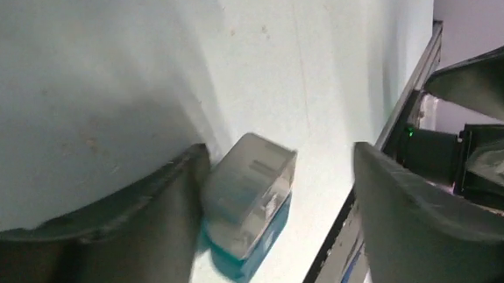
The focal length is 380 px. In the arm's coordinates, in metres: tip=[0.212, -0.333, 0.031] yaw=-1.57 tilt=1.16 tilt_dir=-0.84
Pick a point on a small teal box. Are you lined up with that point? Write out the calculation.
Small teal box: at (249, 201)
Spot straight below the gripper: (277, 152)
Offset right in the picture ≈ -0.026 m
Offset up in the picture ≈ -0.008 m
Picture right, in the arm's axes = (cos(yaw), sin(yaw)) = (cos(-1.57), sin(-1.57)) = (0.001, -1.000)
Picture up, in the arm's axes = (-sin(yaw), cos(yaw)) = (1.000, 0.001)
Move = offset right · picture right + offset up · picture up = -0.026 · (0.001, -1.000) + (-0.008) · (1.000, 0.001) = (-0.008, 0.026) m
Goal = tip + move = (0.212, -0.333) + (-0.008, 0.026) = (0.204, -0.307) m
Distance to move = √((-0.008)² + 0.026²) = 0.027 m
Lined up (within 0.02 m)? 0.027 ≥ 0.02, so no
